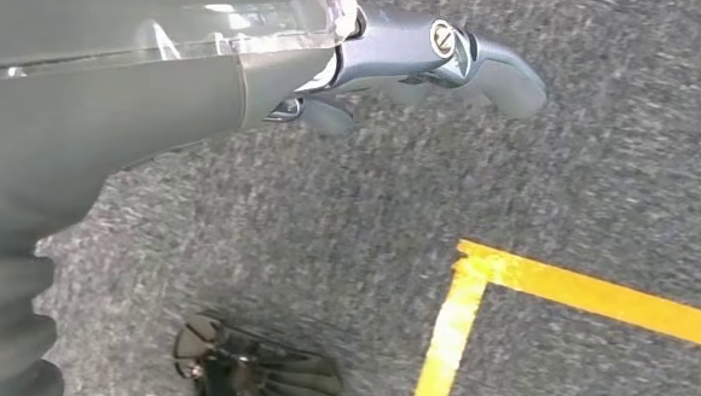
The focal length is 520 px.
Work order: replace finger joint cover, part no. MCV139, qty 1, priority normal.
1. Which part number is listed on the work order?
MCV139
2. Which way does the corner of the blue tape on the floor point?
The tape is yellow-orange, not blue; its corner points up and to the left
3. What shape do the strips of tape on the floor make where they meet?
An L-shaped corner
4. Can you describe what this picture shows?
A grey robotic hand with metallic finger joints reaches over a speckled grey floor, with bright tape and a dark object below it.
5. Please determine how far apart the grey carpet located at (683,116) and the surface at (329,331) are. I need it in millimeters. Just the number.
391
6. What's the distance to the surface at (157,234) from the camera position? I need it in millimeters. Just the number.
540
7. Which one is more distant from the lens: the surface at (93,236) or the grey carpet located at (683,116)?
surface at (93,236)
